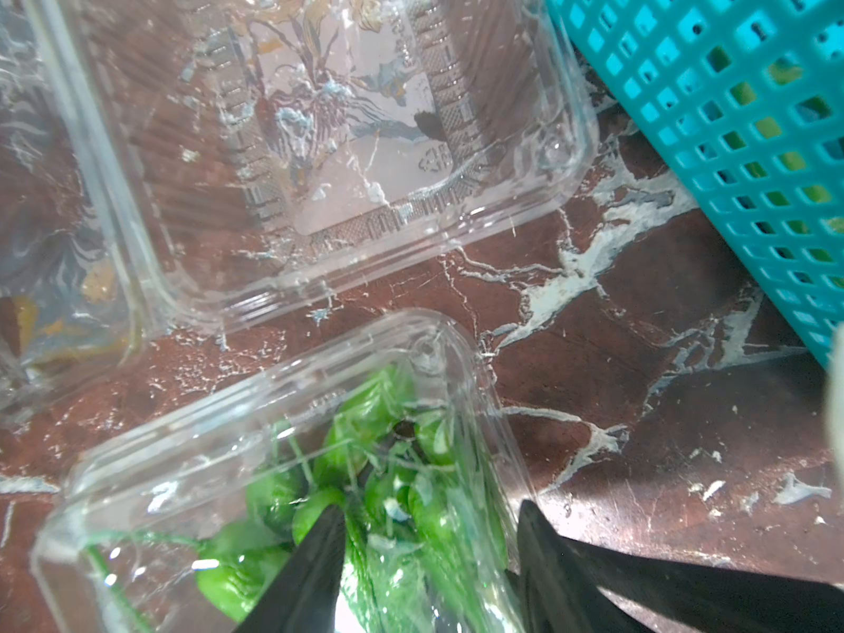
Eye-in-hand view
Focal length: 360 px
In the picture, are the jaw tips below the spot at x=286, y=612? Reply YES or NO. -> NO.
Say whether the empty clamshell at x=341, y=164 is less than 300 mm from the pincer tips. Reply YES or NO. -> YES.
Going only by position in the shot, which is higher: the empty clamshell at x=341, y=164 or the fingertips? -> The empty clamshell at x=341, y=164.
